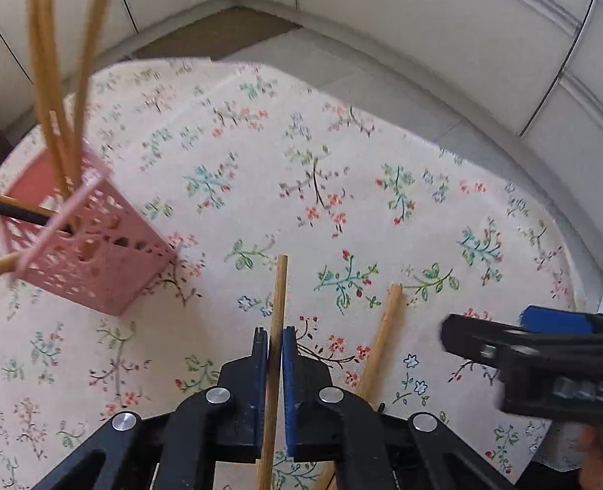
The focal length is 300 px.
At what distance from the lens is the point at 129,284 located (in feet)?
0.573

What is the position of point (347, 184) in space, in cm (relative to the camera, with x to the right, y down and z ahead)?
(3.5, -4.6, 22.4)

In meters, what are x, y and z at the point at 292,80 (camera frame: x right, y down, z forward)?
(-0.007, -0.175, 0.284)

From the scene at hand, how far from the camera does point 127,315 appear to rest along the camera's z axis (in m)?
0.182

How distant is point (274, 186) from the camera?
224 mm

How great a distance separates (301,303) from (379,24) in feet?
2.449

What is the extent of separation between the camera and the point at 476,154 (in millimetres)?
587

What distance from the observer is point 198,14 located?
0.868m

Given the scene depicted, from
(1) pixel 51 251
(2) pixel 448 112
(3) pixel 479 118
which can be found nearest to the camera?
(1) pixel 51 251

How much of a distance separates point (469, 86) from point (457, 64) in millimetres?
55

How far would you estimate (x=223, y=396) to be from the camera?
0.074 meters

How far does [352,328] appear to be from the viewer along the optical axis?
180 mm

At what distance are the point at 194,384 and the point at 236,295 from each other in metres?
0.064

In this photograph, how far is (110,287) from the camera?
0.160 meters

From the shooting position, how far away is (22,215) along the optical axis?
0.117 meters

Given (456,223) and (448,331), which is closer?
(448,331)

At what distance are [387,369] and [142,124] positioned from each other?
1.027 ft

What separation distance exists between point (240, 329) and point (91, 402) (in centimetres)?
12.8

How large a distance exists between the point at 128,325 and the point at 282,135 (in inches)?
7.65

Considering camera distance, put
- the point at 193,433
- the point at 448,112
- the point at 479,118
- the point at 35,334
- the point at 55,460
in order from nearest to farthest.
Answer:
1. the point at 193,433
2. the point at 55,460
3. the point at 35,334
4. the point at 479,118
5. the point at 448,112

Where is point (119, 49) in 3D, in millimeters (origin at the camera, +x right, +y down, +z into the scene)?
(-627, -722, 756)

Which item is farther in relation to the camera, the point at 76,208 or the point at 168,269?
the point at 168,269

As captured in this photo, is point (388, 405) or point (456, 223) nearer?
point (388, 405)
